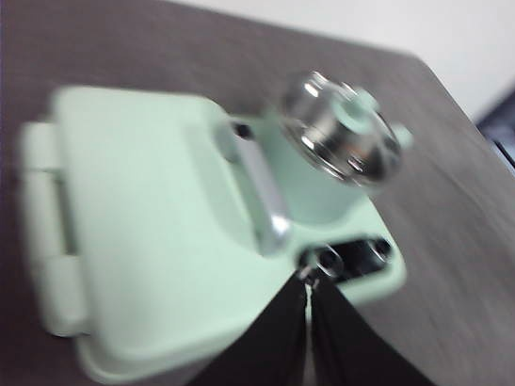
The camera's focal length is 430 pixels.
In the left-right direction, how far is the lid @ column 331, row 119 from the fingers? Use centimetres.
Right: 2.4 cm.

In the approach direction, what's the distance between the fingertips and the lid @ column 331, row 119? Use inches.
13.2 in.

